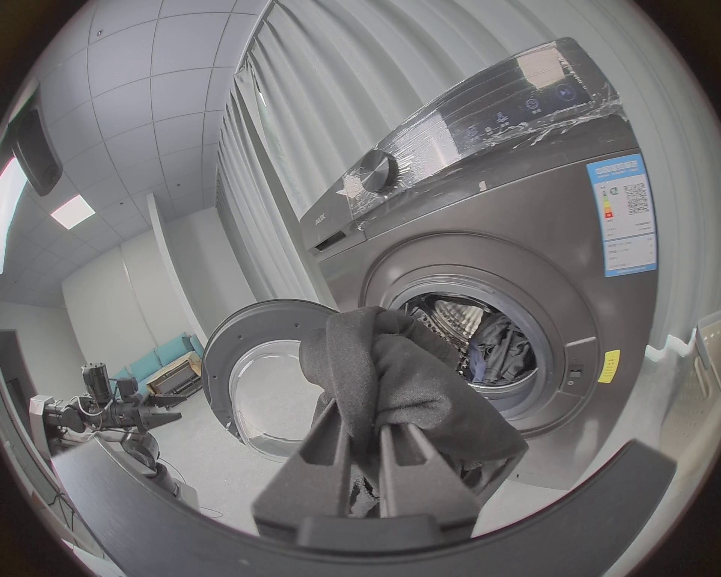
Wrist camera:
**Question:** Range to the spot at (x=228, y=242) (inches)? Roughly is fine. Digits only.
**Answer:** 136

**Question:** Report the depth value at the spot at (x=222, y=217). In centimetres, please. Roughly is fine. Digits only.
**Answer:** 323

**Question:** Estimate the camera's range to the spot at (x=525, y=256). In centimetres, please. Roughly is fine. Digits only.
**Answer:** 17

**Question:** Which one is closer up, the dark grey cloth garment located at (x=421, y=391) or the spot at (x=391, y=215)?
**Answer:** dark grey cloth garment located at (x=421, y=391)

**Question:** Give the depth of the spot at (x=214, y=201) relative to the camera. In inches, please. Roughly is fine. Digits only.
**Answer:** 130

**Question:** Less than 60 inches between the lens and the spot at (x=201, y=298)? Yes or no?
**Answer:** No.

